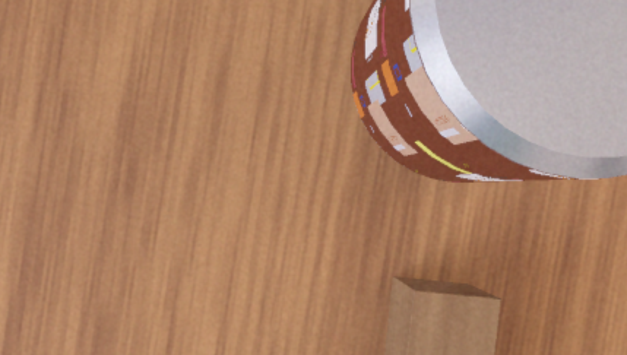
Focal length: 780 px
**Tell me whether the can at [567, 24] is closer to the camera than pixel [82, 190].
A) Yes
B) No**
A) Yes

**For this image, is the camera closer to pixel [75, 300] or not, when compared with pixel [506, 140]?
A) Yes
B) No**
B) No

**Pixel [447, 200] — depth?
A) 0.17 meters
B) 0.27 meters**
B) 0.27 meters

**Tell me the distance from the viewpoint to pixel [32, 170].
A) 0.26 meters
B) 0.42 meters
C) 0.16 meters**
A) 0.26 meters

